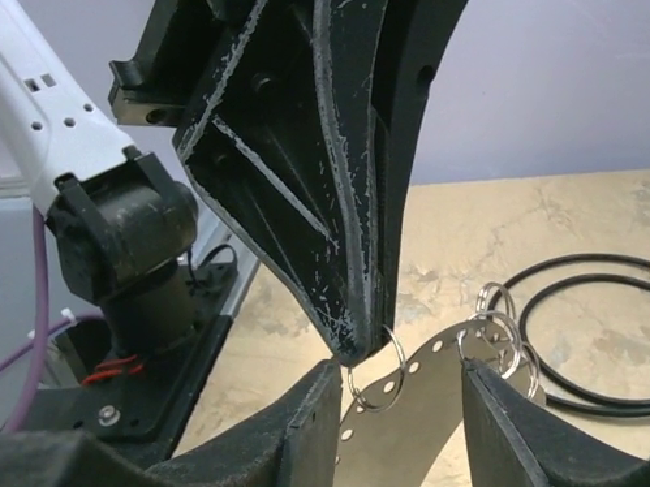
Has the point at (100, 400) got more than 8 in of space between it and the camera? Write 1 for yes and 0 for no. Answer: 1
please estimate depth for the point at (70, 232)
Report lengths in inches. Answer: Roughly 15.0 in from the viewpoint.
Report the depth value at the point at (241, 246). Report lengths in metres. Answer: Roughly 0.576 m.
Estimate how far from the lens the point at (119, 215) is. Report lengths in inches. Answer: 15.0 in from the camera.
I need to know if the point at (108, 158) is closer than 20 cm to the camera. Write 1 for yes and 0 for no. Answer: 0
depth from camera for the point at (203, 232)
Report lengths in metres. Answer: The depth is 0.594 m.
